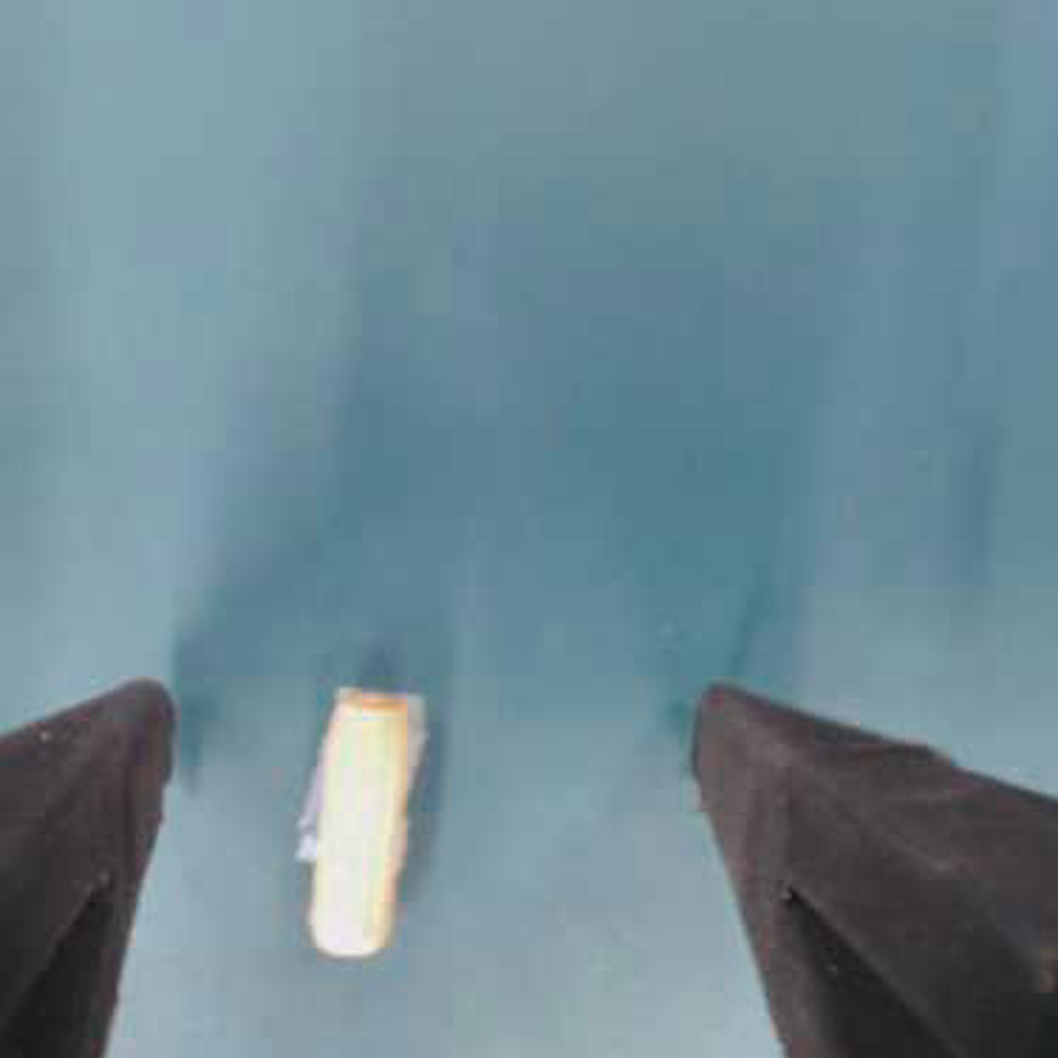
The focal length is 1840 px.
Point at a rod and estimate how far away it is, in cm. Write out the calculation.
Pixel: (357, 821)
Edge pixels: (332, 957), (380, 690)
Apparent span = sqrt((380 - 332)^2 + (957 - 690)^2) = 271 px
Actual span: about 2.5 cm
Depth = focal length * actual span / apparent span = 1840 * 2.5 / 271 = 17.0 cm
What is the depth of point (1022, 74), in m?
0.149
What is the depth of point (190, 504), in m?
0.157
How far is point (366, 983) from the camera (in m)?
0.170
